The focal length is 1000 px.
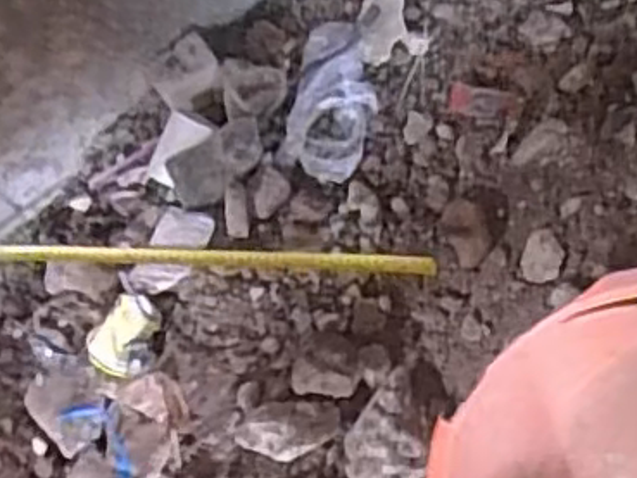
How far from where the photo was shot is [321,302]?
107.2cm

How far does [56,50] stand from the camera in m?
0.918

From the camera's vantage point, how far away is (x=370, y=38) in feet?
3.570

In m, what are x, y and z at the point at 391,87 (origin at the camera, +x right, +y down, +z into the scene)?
(0.080, -0.167, 1.101)

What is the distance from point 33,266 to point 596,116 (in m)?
0.625

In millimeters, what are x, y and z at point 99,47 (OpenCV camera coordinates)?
(-210, -183, 964)

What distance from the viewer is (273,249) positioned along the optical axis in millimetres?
1060

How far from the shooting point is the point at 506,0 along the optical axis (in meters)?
1.119

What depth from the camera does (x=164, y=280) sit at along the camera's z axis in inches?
41.34

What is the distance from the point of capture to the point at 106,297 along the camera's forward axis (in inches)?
42.39

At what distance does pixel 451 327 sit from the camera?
1080 millimetres

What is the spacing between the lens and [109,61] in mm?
997

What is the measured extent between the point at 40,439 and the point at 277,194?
1.189 feet

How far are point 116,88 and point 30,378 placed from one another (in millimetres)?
334

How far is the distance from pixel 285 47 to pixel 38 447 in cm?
50.3

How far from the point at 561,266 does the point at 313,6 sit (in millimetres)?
397

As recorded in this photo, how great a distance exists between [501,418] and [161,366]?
0.351 meters

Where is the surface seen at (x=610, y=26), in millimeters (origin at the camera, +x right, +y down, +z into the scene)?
(319, -232, 1089)
